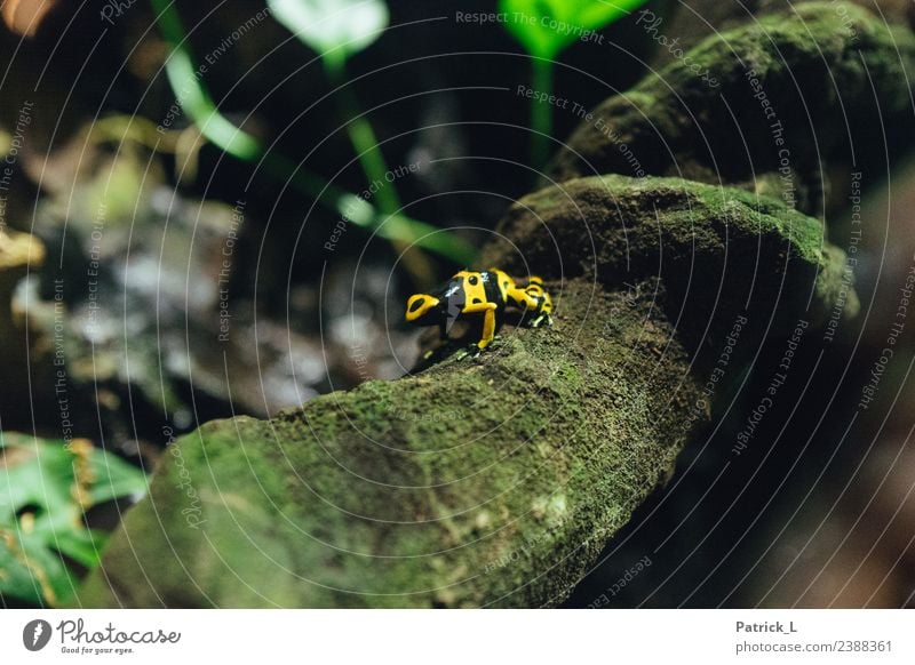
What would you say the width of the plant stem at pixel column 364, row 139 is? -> 0.7 centimeters
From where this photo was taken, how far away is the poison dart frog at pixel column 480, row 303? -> 17.5 centimeters
